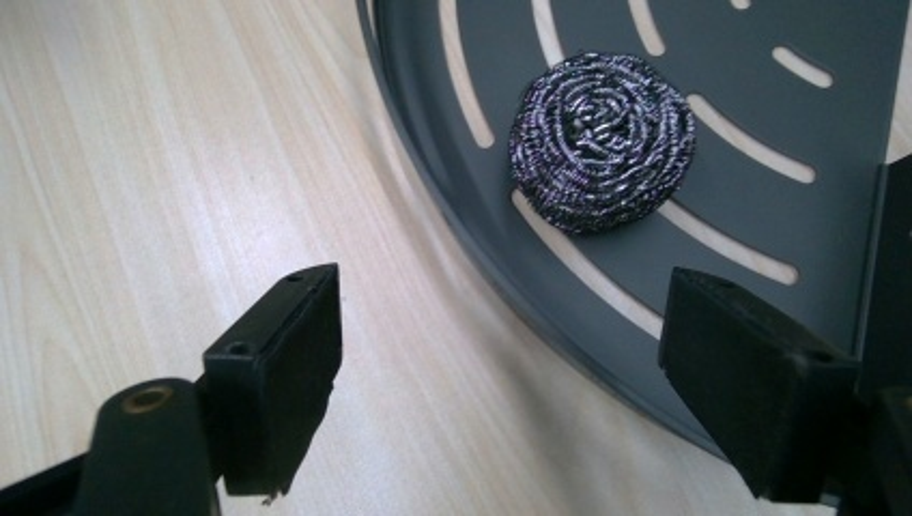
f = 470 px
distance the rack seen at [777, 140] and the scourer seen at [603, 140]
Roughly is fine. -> About 9 centimetres apart.
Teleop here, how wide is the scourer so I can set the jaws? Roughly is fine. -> Something like 6 centimetres.
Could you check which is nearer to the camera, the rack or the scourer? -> The scourer sits closer.
